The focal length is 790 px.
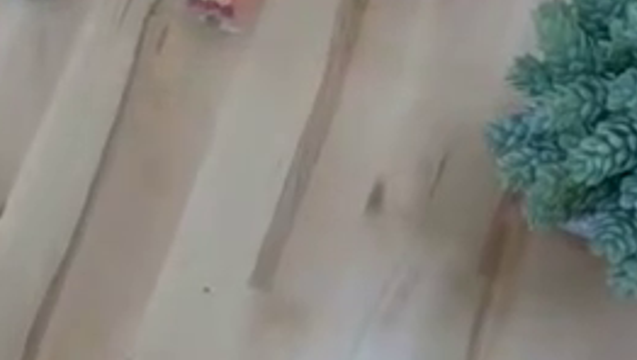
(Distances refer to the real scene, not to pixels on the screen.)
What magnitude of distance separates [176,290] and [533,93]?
189 millimetres

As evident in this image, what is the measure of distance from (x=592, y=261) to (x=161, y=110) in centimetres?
23.9

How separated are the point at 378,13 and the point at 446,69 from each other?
48 millimetres

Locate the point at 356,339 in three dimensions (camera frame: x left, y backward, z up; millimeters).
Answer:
(-18, -402, -81)

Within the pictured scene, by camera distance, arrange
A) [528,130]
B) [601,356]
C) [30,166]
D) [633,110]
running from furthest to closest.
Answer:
1. [601,356]
2. [30,166]
3. [528,130]
4. [633,110]

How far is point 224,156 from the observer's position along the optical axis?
1.373 ft

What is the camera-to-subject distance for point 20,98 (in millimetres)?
407

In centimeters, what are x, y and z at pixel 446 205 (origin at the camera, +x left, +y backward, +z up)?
(-6.5, -43.3, -1.5)

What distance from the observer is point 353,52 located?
0.451 metres

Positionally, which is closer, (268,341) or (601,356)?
(268,341)

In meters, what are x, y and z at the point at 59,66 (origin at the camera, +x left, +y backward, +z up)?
(0.139, -0.416, 0.061)

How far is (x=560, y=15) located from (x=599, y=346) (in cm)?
17.1

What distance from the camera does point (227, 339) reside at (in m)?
0.389

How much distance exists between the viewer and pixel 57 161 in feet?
1.314

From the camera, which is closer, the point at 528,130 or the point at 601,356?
the point at 528,130

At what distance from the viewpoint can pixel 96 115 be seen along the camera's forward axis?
0.412 m

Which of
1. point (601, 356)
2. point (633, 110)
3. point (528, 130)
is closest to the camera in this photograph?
point (633, 110)

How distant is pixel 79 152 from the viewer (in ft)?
1.326

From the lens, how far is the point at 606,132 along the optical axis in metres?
0.331

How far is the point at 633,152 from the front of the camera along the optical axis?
13.00 inches

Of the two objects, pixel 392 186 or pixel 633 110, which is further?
pixel 392 186

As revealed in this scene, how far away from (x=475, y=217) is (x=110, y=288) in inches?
7.64

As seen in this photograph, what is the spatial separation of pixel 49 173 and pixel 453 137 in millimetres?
215
